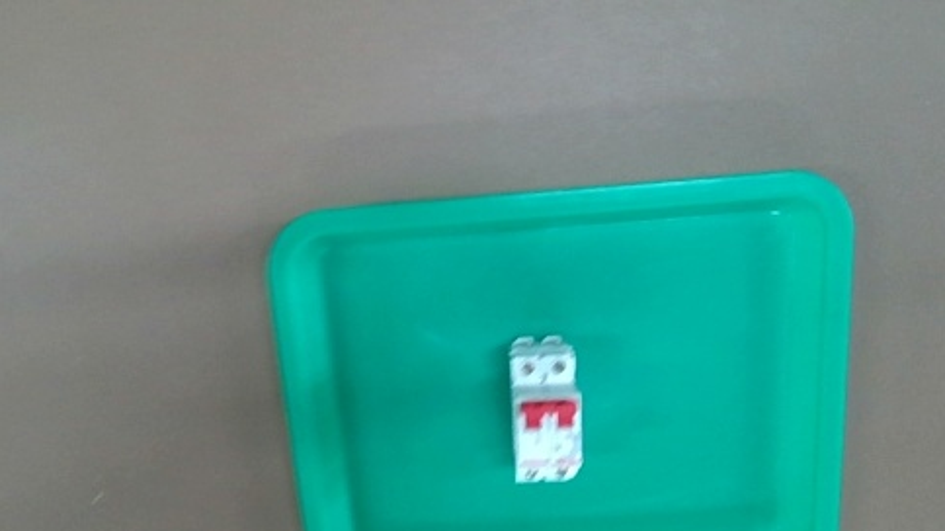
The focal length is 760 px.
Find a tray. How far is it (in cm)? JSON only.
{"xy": [317, 459], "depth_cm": 47.4}
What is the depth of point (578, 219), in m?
0.438
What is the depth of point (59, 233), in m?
0.464
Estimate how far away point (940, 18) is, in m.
0.410
